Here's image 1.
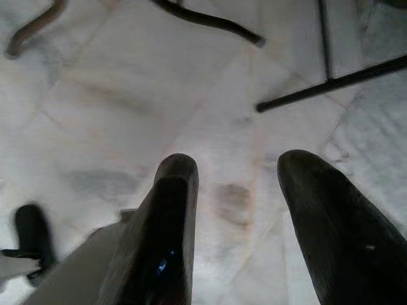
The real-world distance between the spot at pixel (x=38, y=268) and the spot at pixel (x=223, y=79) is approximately 613 millimeters.
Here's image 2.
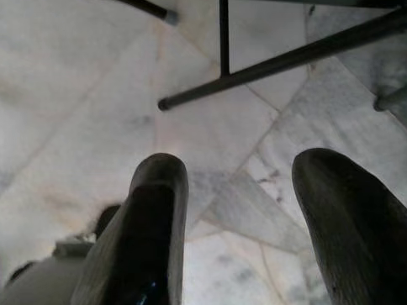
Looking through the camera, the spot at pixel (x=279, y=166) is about 683 millimeters away.
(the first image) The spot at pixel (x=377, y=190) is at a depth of 675 millimeters.
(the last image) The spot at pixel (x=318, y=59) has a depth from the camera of 385 millimeters.
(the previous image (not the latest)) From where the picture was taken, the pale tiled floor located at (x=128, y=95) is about 639 millimeters away.
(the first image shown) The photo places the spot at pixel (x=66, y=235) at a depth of 622 millimeters.
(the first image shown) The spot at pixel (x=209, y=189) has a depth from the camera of 647 millimeters.
